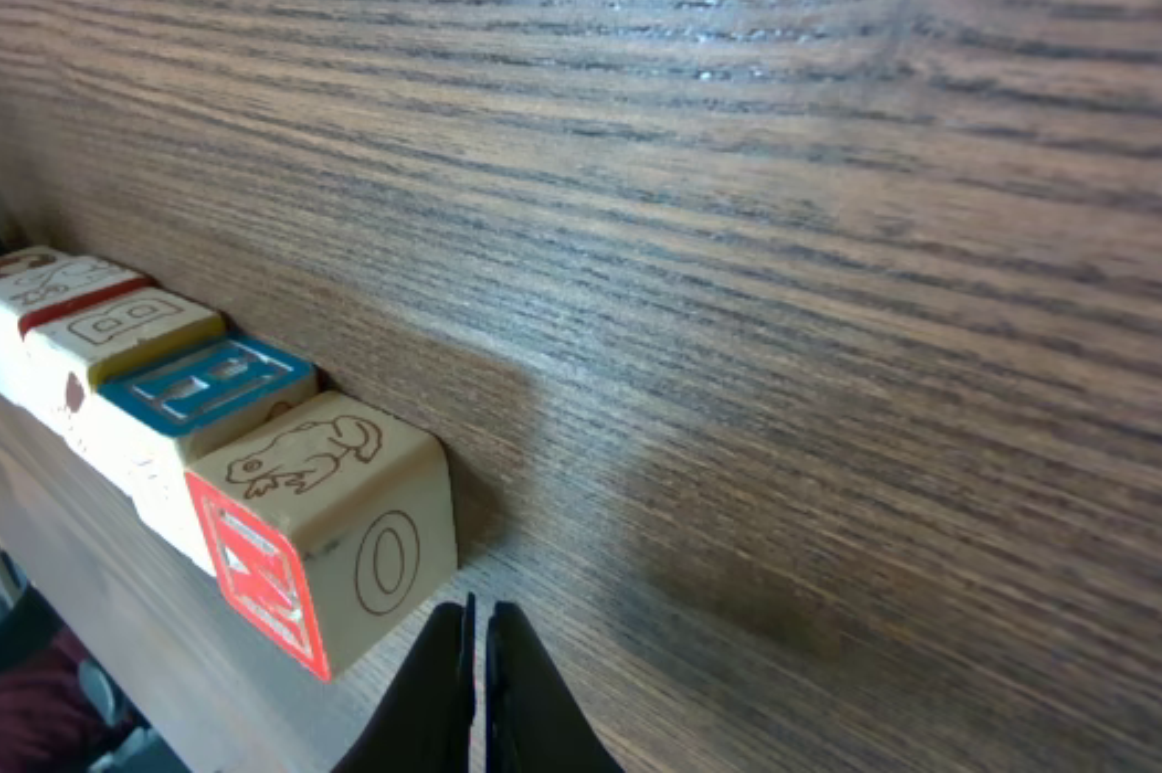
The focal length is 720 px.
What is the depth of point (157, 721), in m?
0.432
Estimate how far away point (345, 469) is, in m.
0.109
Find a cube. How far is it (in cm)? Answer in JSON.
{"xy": [321, 495], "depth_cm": 10.5}
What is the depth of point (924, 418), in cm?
6.5
